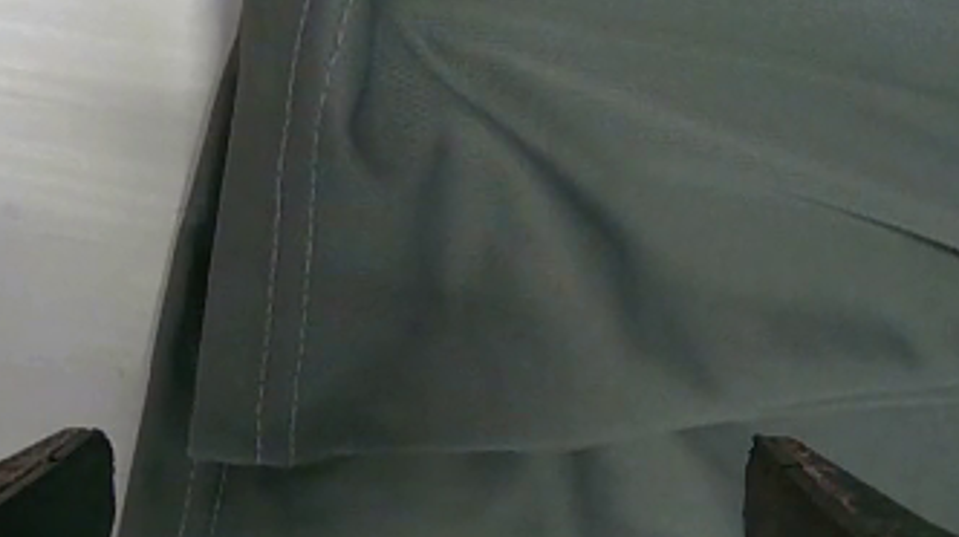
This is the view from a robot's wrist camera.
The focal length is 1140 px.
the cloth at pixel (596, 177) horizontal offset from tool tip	3.1 cm to the right
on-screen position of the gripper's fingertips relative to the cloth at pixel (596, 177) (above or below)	below
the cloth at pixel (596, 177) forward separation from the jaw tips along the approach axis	8.6 cm
